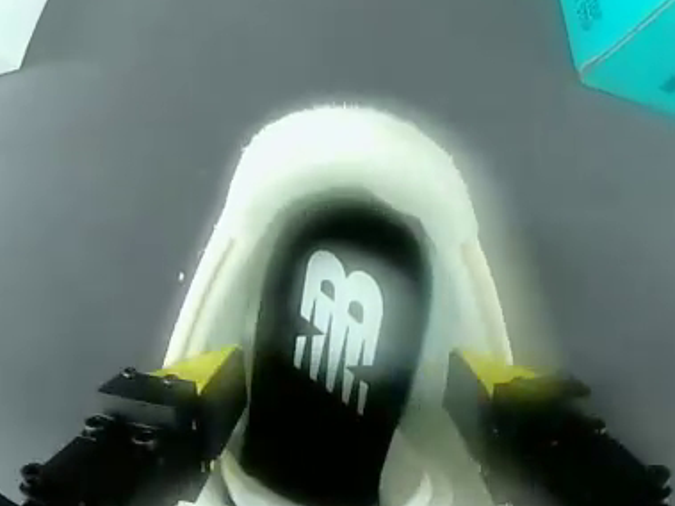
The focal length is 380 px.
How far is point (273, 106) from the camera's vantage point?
17.4 centimetres

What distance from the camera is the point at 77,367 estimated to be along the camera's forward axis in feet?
0.579

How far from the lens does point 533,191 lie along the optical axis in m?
0.172

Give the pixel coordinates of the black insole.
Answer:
(328, 353)

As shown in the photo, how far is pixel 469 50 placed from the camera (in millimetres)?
172

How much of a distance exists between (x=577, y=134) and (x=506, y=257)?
0.084 metres

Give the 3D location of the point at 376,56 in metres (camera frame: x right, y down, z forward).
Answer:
(0.020, -0.100, 0.173)

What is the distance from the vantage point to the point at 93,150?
0.578 ft

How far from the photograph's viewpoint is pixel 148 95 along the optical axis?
0.175 meters

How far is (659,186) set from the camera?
170 mm

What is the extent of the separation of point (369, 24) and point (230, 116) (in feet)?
0.292

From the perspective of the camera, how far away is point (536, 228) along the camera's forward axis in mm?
172

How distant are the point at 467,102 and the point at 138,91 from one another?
0.180 meters

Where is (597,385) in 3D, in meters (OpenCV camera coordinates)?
(0.149, 0.082, 0.171)

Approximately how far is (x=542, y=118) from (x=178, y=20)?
0.215 m
